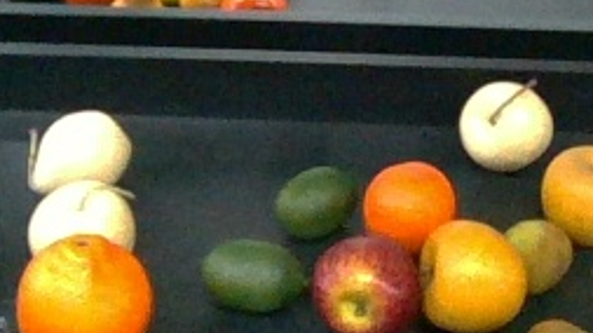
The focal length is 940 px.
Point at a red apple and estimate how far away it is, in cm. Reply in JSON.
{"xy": [366, 284], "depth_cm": 67.7}
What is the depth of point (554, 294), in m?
0.754
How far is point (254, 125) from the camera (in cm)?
98.8
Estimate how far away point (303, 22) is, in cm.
107.1
